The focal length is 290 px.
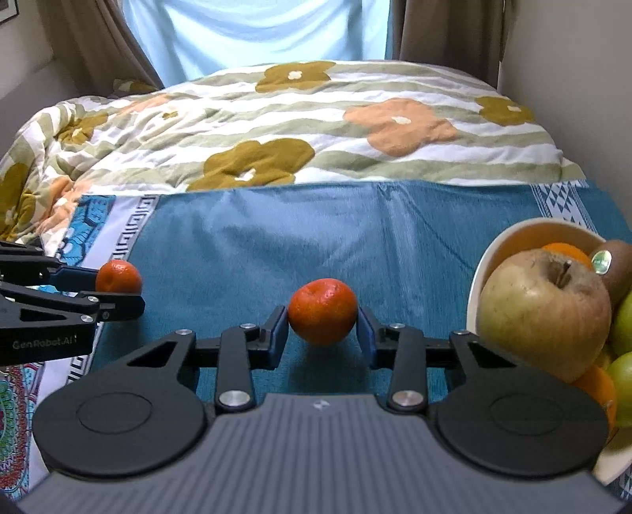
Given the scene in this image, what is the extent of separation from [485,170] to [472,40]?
35.95 inches

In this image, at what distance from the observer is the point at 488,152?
1.962ft

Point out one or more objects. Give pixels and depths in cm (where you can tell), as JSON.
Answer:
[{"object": "large yellowish apple", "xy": [545, 312], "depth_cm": 8.9}, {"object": "kiwi", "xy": [616, 265]}, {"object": "floral quilt", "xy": [316, 119], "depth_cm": 70.3}, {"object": "white bowl", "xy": [514, 233], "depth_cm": 17.3}, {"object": "towel", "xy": [316, 229], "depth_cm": 23.1}]

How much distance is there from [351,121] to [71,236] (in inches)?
25.25

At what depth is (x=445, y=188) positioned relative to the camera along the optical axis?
0.832ft

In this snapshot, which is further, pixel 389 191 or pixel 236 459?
pixel 389 191

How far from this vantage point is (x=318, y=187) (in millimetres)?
263

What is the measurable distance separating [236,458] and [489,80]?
1.506 meters

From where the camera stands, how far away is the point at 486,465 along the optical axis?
34 mm

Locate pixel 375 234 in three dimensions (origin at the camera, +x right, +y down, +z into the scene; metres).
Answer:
(0.043, -0.008, 0.225)

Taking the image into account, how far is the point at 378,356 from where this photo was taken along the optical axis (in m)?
0.095

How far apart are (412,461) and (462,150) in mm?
707

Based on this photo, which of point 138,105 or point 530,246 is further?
point 138,105

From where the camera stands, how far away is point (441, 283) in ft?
0.633

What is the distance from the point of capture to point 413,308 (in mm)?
184

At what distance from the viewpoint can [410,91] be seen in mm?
793

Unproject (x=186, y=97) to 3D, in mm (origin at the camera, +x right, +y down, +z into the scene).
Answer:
(-481, -531, 892)

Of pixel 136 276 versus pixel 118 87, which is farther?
pixel 118 87
